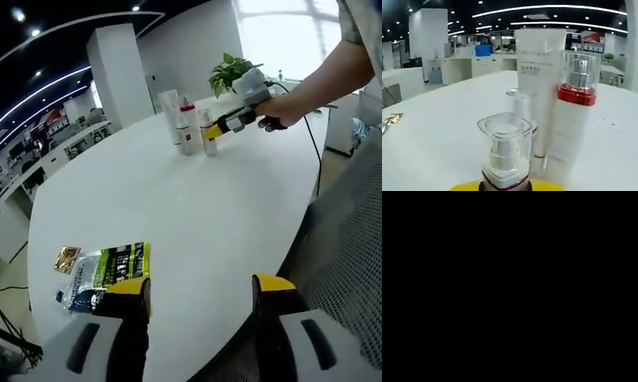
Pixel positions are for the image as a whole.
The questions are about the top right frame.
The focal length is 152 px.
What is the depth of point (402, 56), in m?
4.32
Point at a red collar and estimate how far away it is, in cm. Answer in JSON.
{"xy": [576, 95], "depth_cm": 12.3}
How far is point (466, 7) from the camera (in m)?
4.18
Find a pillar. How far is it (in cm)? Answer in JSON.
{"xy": [428, 39], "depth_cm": 379.7}
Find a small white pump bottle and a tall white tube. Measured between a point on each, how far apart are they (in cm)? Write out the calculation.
Small white pump bottle: pixel (505, 175), depth ~ 9.3 cm
Tall white tube: pixel (540, 75), depth ~ 15.0 cm
Gap in the image plane ~ 8.8 cm
Depth gap = 15.0 - 9.3 = 5.7 cm
Distance = sqrt(gap in the image plane**2 + depth gap**2) = sqrt(8.8**2 + 5.7**2) = 10.5 cm
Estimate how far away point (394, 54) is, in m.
4.23
